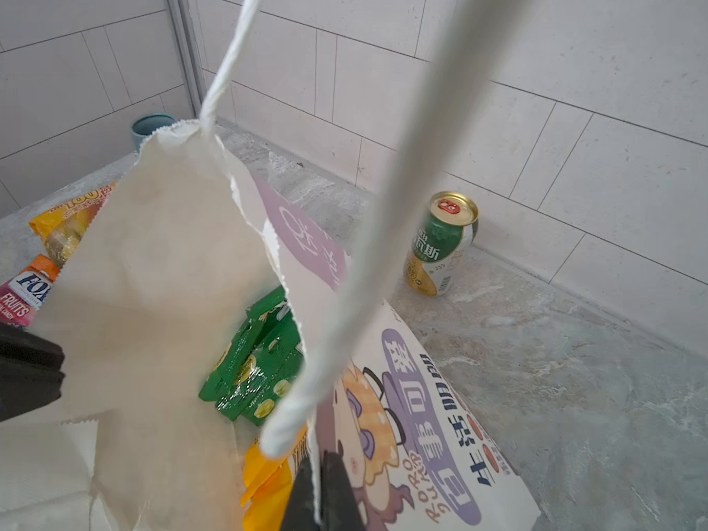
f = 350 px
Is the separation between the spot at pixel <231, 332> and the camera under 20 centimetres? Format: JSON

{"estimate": false}

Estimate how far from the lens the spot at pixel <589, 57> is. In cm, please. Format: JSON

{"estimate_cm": 37.7}

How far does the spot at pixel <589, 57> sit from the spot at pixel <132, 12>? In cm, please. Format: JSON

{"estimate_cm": 67.6}

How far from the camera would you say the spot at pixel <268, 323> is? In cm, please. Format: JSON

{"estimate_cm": 28.2}

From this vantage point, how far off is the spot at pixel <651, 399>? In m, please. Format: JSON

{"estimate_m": 0.411}

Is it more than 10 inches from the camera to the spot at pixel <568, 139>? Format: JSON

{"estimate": true}

